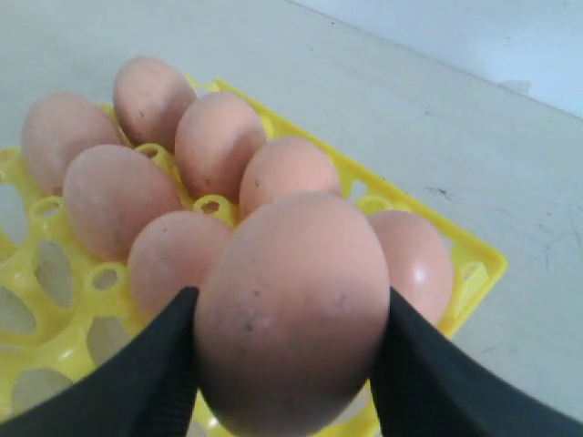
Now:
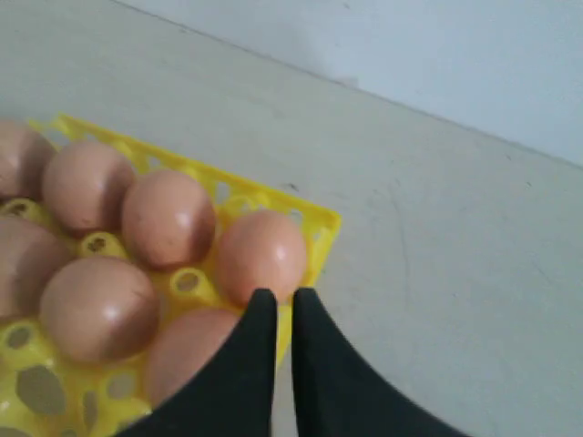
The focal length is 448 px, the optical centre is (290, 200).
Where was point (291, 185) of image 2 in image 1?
[438, 190]
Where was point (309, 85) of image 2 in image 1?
[469, 88]
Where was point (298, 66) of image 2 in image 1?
[458, 68]
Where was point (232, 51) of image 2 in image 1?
[383, 47]
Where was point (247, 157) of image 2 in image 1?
[387, 153]
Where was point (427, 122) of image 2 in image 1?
out of view
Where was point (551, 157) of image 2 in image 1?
out of view
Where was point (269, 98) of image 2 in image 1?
[419, 97]
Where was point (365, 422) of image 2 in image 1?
on the gripper
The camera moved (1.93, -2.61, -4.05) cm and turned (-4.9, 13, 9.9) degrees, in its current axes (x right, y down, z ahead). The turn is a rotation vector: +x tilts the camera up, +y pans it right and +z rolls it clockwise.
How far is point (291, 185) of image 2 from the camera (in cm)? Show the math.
Same point in image 1: (438, 190)
Lens distortion: small
Corrected for the turn = (438, 190) rotated by (4.9, -13, -9.9) degrees = (326, 137)
Parallax in y = 137 - 185 = -48 px
Pixels from centre = 137 - 200 = -63 px
Depth = (focal length × move down - pixels from centre × move ahead) / parallax = (448 × (-2.61) - (-63) × (-4.05)) / (-48) = (-1169.28 - 255.15) / (-48) = -1424.43 / (-48) = 29.7 cm
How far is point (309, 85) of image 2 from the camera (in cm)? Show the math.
Same point in image 1: (469, 88)
Lens distortion: small
Corrected for the turn = (469, 88) rotated by (4.9, -13, -9.9) degrees = (339, 34)
Parallax in y = 34 - 85 = -51 px
Pixels from centre = 34 - 200 = -166 px
Depth = (focal length × move down - pixels from centre × move ahead) / parallax = (448 × (-2.61) - (-166) × (-4.05)) / (-51) = (-1169.28 - 672.3) / (-51) = -1841.58 / (-51) = 36.1 cm
